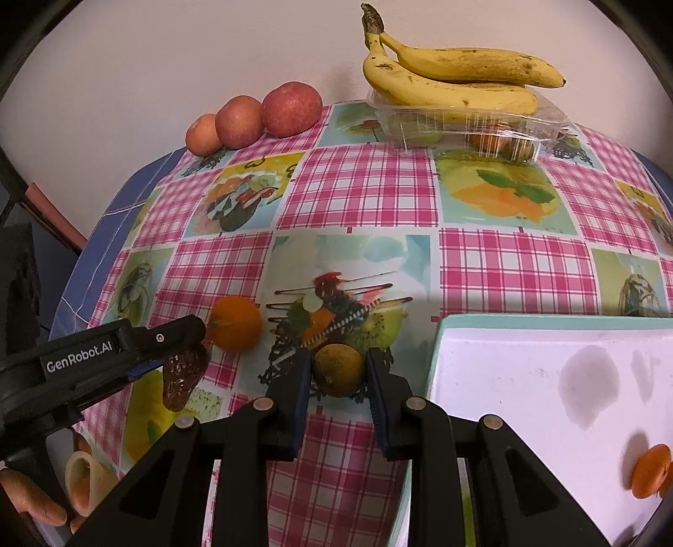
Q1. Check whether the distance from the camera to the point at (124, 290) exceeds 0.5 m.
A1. Nope.

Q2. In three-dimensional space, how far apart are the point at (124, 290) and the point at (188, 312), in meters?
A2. 0.142 m.

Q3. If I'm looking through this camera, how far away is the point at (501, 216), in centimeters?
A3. 15.2 cm.

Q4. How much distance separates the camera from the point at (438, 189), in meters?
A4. 0.177 m.

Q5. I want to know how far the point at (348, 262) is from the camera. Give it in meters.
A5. 0.170 m.

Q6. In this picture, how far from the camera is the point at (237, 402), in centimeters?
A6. 14.7 cm.

